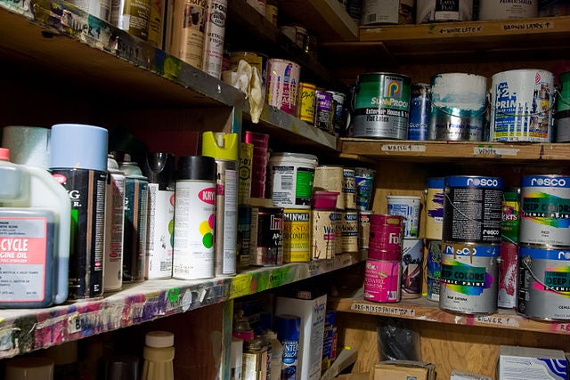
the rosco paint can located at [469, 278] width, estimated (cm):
16.7
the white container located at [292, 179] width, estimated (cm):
11.0
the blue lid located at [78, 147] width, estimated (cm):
6.1
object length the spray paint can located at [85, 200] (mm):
235
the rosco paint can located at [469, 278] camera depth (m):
2.162
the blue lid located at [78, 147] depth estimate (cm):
124.5
